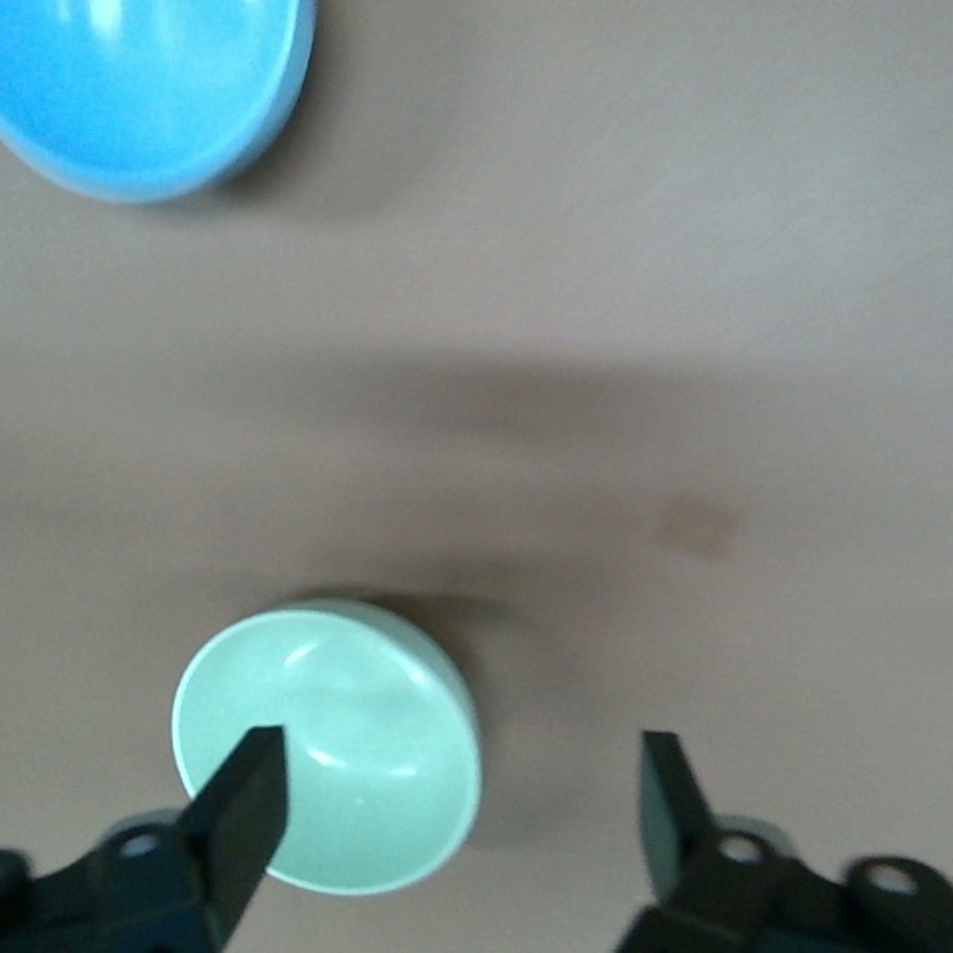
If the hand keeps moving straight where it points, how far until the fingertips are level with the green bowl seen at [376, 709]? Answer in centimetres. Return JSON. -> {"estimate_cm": 17.9}
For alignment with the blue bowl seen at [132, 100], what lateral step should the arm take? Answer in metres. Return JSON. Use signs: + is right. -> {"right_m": -0.140}
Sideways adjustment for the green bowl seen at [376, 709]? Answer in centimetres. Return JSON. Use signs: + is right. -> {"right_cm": -5.3}
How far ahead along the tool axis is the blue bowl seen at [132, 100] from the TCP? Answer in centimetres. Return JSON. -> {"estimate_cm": 16.1}
